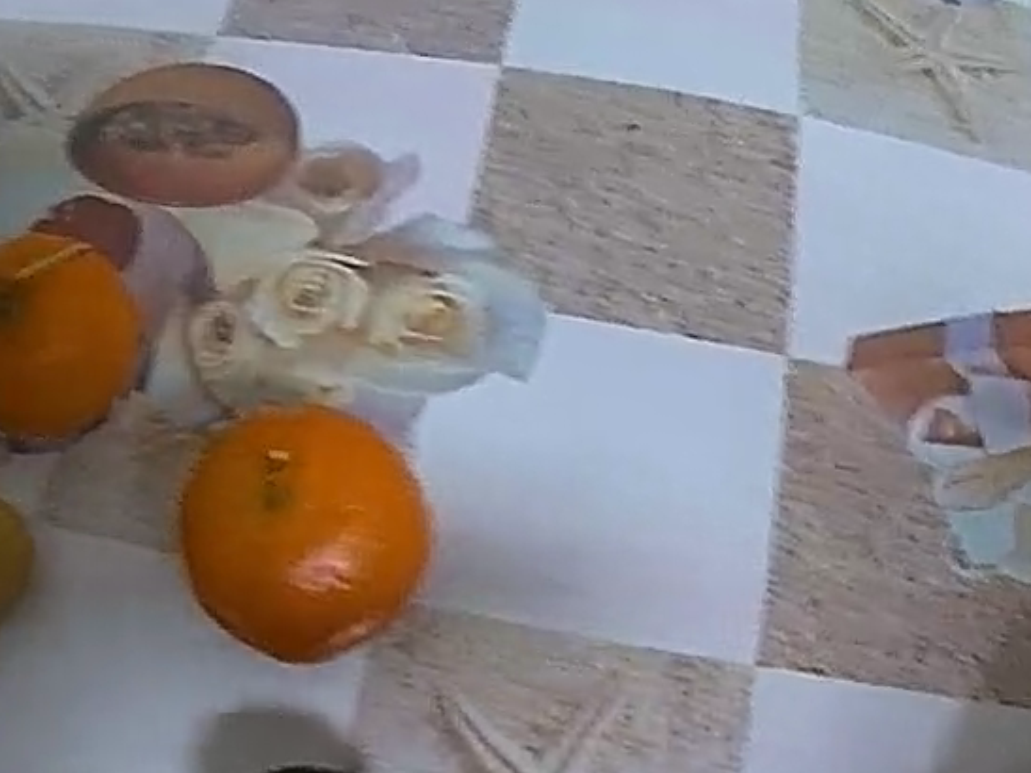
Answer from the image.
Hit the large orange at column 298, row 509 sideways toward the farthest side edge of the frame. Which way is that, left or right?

right

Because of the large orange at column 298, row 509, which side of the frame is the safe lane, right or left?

right

